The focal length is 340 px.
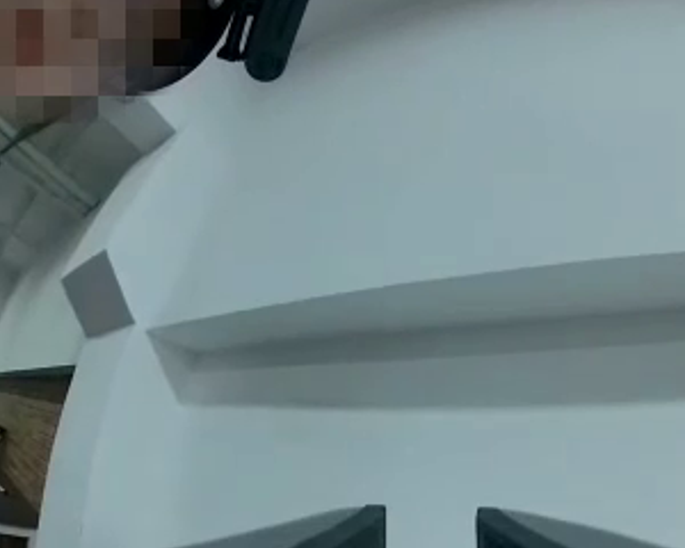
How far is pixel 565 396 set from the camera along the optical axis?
1.377 feet

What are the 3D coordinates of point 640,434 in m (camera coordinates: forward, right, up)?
(0.330, 0.408, -0.215)

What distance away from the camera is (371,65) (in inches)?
44.53

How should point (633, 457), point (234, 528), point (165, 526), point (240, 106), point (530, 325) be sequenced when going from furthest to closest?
point (240, 106)
point (165, 526)
point (234, 528)
point (530, 325)
point (633, 457)

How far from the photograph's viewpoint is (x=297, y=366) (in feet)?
2.38

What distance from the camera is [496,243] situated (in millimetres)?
454

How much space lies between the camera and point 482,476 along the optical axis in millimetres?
421

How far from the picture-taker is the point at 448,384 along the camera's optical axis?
53.1 cm

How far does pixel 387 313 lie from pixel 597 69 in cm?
70.2

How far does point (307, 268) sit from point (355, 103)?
0.59 metres

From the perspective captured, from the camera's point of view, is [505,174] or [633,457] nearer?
[633,457]

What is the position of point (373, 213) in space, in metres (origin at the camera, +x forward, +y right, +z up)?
(0.629, 0.053, 0.110)

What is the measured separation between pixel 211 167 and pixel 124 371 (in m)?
0.70

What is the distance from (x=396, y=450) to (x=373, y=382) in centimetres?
13.5

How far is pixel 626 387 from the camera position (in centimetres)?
37.6

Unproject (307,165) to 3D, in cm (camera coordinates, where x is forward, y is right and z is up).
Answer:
(87.7, -9.2, 27.0)

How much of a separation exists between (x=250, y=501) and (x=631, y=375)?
73.3cm

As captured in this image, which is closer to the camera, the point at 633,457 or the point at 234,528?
the point at 633,457

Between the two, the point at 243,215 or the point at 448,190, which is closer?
the point at 448,190

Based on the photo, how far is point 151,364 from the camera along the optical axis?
0.88 m

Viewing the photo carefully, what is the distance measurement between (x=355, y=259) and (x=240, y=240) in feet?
1.18

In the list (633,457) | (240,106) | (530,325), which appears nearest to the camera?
(633,457)

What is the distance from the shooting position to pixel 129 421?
0.78 meters
